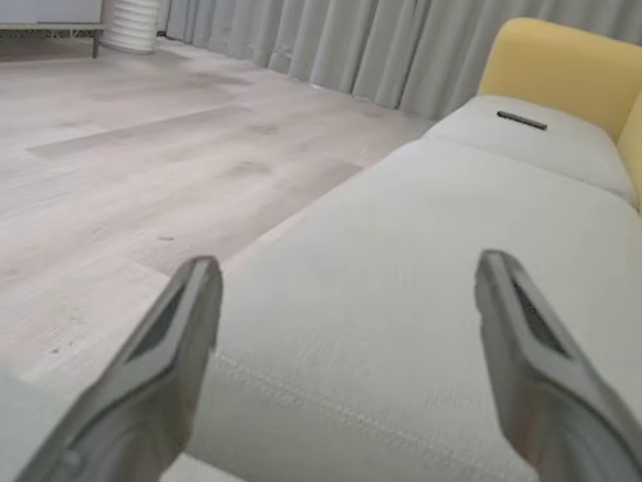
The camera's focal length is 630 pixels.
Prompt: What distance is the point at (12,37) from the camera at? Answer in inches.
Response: roughly 116.9 in

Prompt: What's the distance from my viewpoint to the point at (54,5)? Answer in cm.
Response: roughly 264.4 cm

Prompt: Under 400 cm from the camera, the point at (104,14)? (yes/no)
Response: yes

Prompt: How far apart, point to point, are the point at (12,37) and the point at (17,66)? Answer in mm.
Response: roughly 532 mm

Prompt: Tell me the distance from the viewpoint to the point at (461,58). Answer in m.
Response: roughly 3.487 m

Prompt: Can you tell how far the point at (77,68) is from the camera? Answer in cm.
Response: roughly 276.5 cm

